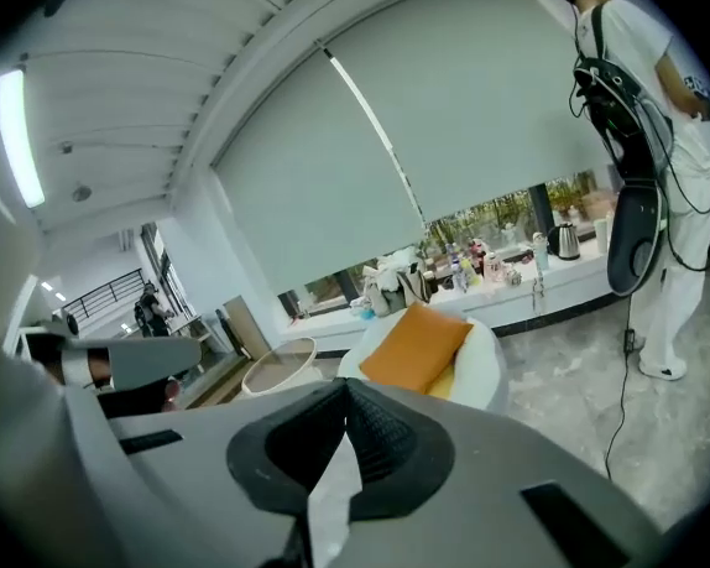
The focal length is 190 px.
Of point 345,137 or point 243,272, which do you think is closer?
point 345,137

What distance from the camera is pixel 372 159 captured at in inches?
45.59

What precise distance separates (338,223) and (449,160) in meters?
0.915

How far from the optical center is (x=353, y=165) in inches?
48.11

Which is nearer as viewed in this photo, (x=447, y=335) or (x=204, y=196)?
(x=447, y=335)

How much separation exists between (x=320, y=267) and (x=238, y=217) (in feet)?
3.939

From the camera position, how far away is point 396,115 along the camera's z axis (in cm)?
98.0

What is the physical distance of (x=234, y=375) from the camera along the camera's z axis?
85.14 inches

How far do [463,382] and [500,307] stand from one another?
0.643 m

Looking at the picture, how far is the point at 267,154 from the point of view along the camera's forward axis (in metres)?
1.410

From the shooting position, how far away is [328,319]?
179.6 cm

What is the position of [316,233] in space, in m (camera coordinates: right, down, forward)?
(-0.334, -0.439, 1.558)

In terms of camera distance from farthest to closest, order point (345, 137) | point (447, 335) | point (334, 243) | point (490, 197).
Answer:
point (334, 243) > point (345, 137) > point (490, 197) > point (447, 335)

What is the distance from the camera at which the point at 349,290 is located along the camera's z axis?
1733 millimetres

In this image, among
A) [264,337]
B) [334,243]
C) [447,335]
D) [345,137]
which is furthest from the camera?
[264,337]

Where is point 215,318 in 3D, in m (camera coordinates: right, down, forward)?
(-2.190, 0.551, 2.495)

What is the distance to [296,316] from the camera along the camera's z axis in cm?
218.2

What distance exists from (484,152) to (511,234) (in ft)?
2.354

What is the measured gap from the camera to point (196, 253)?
2.138 meters

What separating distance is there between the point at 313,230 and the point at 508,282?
148.7 centimetres

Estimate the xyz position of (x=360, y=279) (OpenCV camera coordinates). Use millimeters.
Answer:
(55, -48, 1808)

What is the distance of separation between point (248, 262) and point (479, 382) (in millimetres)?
2215
